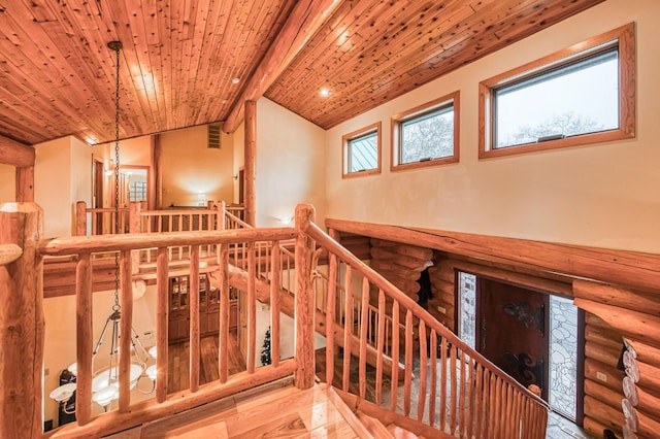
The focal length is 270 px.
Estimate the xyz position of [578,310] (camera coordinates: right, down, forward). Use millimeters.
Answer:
(3273, 1204, 3615)

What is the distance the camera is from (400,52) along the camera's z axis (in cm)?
342

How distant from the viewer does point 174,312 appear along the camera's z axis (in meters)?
6.58

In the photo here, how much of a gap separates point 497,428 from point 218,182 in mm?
8181

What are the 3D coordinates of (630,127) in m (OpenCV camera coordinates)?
(2.28, -0.70, 2.08)

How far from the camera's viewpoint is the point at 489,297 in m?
4.66

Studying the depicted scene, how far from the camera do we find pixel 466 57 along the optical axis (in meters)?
3.15

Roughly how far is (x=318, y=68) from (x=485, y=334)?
5.10 m

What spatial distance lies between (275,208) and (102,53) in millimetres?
3339

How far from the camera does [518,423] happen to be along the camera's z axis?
8.53 ft

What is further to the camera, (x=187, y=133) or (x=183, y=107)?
(x=187, y=133)

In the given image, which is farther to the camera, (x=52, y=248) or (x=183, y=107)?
(x=183, y=107)

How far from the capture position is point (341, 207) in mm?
5508

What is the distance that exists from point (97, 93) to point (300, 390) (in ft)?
13.2

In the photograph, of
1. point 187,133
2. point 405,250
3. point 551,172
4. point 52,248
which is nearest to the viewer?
point 52,248

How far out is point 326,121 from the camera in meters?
5.65

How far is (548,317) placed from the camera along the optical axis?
3.92 m

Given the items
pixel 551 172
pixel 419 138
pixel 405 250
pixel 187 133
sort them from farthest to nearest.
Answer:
1. pixel 187 133
2. pixel 405 250
3. pixel 419 138
4. pixel 551 172

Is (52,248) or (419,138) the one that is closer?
(52,248)

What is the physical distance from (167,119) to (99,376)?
467cm

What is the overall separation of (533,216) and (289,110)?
464cm

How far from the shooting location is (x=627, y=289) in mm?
2236

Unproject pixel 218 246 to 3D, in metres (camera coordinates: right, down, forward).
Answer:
(-1.78, 0.43, 4.35)
